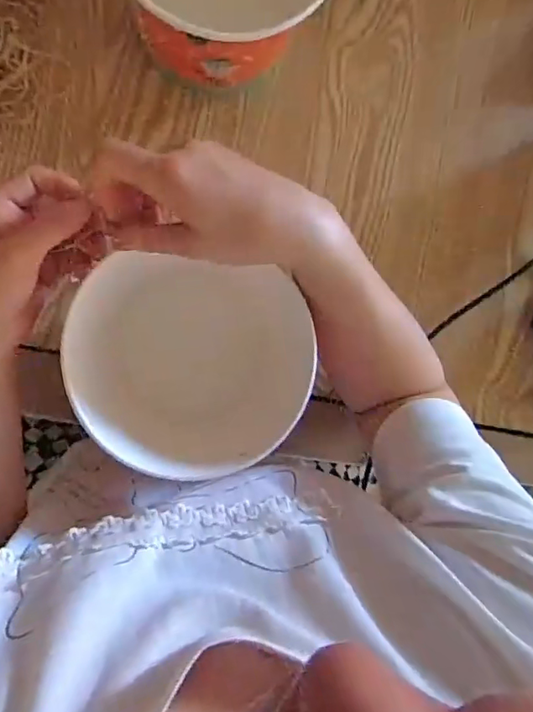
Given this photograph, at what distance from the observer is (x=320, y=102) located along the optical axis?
496 mm

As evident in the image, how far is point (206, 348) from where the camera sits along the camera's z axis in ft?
1.65

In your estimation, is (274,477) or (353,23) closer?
(274,477)

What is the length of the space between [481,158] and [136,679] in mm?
511

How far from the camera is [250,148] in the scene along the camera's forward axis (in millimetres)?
489

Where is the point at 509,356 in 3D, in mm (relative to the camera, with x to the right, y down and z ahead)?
(236, 1, 531)

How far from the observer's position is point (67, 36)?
0.45 metres

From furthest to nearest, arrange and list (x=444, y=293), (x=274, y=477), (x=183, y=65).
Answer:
(x=444, y=293)
(x=183, y=65)
(x=274, y=477)

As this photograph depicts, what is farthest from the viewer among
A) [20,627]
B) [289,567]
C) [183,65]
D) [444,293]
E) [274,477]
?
[444,293]

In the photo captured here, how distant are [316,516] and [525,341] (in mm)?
296

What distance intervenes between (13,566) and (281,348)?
0.879 ft

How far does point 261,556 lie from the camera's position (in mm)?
343

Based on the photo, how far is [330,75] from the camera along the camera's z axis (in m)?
0.49

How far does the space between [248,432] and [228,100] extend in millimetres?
296

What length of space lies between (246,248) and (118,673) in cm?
23.0

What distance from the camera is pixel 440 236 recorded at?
20.56 inches

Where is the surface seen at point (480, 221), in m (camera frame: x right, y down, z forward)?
(0.205, -0.129, 0.526)

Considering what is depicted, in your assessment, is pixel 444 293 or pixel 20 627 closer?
pixel 20 627

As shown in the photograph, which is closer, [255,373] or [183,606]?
[183,606]

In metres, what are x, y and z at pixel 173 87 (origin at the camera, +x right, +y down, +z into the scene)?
(-0.080, -0.231, 0.473)

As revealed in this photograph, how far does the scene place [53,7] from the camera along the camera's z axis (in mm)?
447

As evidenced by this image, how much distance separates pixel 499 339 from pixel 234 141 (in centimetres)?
31.0

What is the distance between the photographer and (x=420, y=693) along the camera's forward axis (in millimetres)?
245
